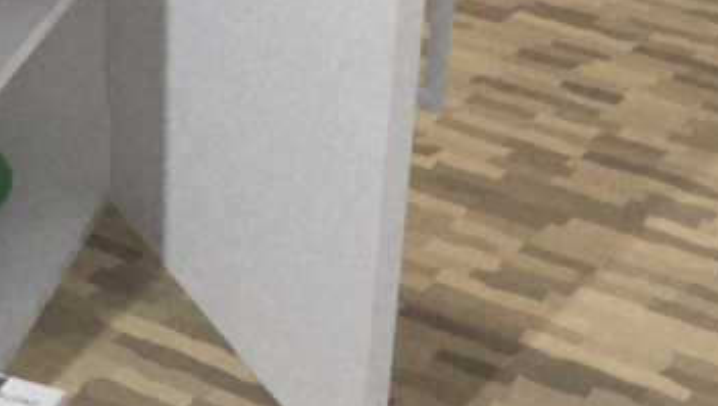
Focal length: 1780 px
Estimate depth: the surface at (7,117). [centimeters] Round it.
It's roughly 114 centimetres from the lens.
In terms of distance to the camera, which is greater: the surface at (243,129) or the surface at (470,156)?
Looks like the surface at (470,156).
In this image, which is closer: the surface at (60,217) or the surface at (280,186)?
That would be the surface at (280,186).
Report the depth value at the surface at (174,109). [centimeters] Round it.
Estimated at 104 centimetres.
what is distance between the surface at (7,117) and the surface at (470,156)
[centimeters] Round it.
Roughly 33 centimetres.
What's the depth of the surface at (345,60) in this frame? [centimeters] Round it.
Close to 84 centimetres.
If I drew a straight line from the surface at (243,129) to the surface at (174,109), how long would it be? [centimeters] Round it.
Around 9 centimetres, point to point.
